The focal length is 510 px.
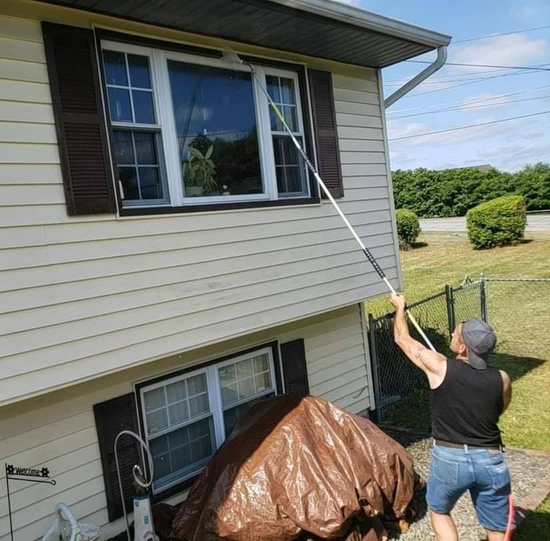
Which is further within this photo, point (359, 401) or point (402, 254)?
point (402, 254)

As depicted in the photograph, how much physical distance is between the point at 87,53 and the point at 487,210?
18.7 metres

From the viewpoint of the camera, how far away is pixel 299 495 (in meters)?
4.18

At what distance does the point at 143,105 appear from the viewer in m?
4.41

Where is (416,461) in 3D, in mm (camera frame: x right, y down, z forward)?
(1615, 2180, 5836)

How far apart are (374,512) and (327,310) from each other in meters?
2.11

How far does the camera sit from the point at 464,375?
3.38 meters

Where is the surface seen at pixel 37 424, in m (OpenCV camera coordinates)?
(-1.93, 1.25, 4.13)

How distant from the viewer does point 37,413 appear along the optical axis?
4.14 metres

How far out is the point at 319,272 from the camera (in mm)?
5578

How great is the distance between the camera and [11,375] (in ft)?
11.5

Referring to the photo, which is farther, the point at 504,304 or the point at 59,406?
the point at 504,304

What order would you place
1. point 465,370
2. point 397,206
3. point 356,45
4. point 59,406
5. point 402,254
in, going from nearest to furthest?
1. point 465,370
2. point 59,406
3. point 356,45
4. point 402,254
5. point 397,206

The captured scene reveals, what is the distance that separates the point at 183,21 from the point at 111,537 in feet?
15.1

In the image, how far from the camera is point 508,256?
18.4 metres

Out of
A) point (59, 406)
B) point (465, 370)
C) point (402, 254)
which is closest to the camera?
point (465, 370)

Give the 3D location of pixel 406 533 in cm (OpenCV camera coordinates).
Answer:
(118, 236, 458)

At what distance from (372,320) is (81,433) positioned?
4.47m

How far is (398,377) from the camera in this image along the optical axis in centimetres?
818

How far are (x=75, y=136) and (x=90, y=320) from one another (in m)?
1.41

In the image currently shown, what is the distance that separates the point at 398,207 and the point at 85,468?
2878cm

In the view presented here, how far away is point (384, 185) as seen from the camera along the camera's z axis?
6578 millimetres

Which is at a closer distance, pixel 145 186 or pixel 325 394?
pixel 145 186
